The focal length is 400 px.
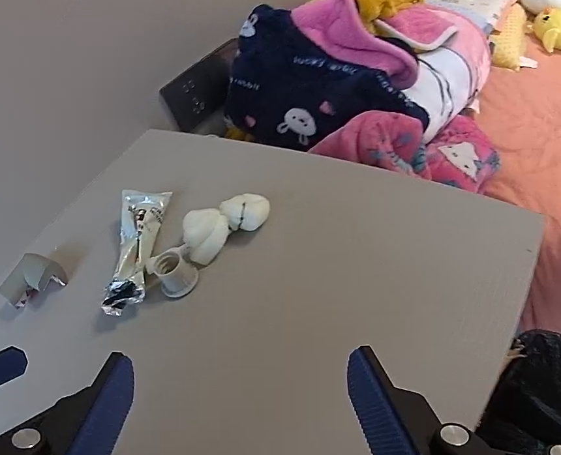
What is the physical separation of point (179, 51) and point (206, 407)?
49.4cm

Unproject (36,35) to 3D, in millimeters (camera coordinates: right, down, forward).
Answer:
(-278, -234, 366)

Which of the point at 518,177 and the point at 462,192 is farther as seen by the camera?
the point at 518,177

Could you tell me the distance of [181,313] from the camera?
29.1 centimetres

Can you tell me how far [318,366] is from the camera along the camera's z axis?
234 millimetres

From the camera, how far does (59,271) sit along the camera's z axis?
34.6 cm

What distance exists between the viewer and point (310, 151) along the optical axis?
496 mm

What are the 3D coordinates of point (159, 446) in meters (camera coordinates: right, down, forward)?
(-0.075, 0.139, 0.219)

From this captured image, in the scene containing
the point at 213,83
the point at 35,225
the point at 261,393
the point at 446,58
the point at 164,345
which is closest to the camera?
the point at 261,393

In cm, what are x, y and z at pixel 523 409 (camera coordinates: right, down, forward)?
(26.3, 18.4, 33.2)

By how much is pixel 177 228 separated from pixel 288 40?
0.301 meters

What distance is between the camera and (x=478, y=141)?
608mm

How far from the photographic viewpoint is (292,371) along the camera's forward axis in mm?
236

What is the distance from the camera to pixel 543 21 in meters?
0.930

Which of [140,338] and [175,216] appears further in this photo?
[175,216]

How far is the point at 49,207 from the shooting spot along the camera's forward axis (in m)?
0.444

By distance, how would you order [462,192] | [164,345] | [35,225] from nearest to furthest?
[164,345] → [462,192] → [35,225]

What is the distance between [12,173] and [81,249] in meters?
0.139

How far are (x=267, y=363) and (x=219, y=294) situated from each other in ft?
0.235

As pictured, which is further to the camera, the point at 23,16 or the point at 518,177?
the point at 518,177

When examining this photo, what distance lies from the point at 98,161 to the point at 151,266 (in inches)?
9.68

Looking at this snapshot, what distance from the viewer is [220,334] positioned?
0.269m

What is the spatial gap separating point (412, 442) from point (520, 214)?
256mm
